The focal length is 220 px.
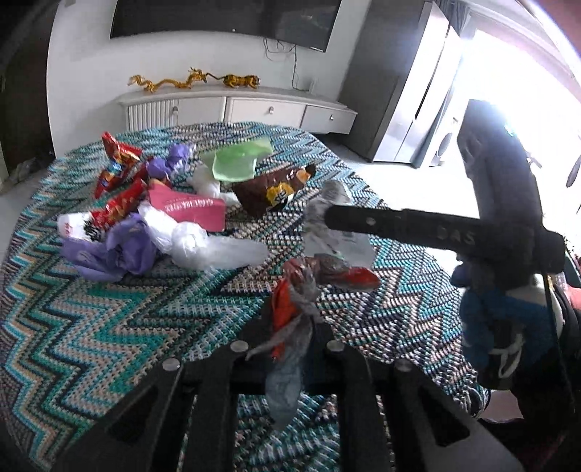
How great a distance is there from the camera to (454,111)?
5.712ft

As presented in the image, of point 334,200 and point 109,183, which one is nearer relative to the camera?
point 334,200

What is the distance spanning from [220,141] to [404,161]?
231.6cm

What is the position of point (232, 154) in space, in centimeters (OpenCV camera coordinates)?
(-6.1, -10.0, 22.9)

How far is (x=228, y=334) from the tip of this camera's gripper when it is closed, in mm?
59

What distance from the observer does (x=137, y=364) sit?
0.116 meters

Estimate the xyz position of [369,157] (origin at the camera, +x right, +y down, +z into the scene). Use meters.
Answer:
(0.720, -0.765, 1.763)

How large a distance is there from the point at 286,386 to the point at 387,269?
0.664 ft

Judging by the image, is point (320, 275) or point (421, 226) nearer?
point (421, 226)

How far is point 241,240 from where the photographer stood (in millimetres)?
181

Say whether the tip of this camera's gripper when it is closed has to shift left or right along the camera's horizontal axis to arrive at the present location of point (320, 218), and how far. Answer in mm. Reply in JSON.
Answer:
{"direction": "right", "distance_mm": 21}

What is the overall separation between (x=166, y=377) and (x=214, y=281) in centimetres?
12.6

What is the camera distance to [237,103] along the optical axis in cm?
114.4

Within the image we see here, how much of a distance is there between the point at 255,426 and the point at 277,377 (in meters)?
0.076

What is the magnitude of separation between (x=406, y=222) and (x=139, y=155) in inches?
11.70

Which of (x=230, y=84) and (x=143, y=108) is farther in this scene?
(x=230, y=84)

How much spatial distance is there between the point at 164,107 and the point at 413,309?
1350 millimetres

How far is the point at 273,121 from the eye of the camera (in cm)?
138.3

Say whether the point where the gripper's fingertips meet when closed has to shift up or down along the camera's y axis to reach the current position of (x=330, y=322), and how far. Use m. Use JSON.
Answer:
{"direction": "down", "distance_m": 0.031}

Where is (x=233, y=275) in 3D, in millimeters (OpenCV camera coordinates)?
(-47, 27, 190)

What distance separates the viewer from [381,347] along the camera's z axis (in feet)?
0.556

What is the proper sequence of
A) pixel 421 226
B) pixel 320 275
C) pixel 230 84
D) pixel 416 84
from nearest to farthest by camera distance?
1. pixel 421 226
2. pixel 320 275
3. pixel 230 84
4. pixel 416 84

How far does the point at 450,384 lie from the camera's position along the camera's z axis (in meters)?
0.147

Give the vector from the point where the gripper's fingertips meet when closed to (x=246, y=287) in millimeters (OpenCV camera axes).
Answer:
(-35, 2, 55)

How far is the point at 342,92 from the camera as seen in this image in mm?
1729

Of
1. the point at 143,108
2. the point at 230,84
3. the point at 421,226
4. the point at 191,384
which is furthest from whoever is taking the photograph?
the point at 230,84

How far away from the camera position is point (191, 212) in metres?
0.193
